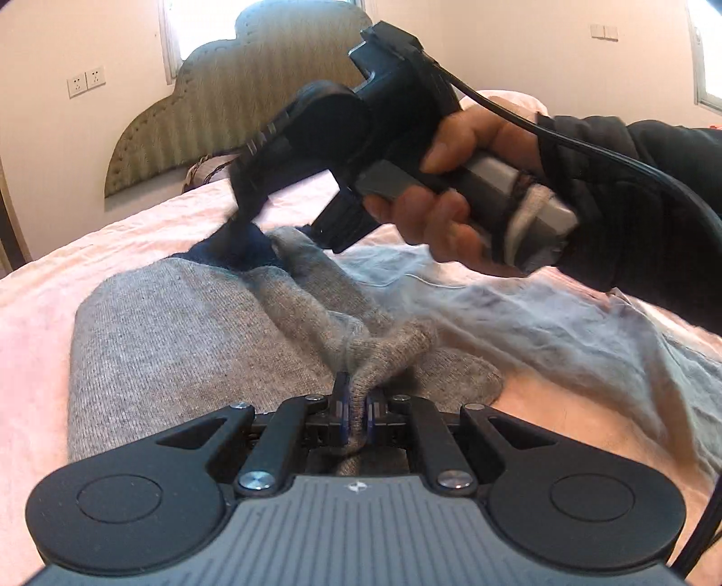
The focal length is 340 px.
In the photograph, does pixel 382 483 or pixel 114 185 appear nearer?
pixel 382 483

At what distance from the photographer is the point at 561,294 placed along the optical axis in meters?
0.213

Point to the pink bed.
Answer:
(35, 315)

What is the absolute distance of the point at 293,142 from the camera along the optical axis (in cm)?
14.6

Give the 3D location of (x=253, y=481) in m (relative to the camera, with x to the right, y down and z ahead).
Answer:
(-0.020, 0.036, 0.059)

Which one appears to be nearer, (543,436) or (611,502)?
(611,502)

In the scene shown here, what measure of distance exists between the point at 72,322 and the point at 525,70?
2.194 meters

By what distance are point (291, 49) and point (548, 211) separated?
1.649m

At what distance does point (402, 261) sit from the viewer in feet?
0.879

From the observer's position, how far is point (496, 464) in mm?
65

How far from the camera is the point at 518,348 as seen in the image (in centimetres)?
17.8

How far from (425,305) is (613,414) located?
13.7 cm

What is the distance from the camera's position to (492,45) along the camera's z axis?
4.821 ft

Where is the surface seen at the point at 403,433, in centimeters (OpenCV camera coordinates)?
(1.5, 4.0, 9.7)

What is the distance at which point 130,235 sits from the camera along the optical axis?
0.430 meters

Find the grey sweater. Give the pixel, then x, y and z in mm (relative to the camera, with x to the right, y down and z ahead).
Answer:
[180, 325], at (-99, 13, 173)

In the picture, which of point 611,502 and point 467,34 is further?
point 467,34

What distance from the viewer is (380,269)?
0.264 meters

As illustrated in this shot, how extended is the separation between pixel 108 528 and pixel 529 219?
17.0 cm
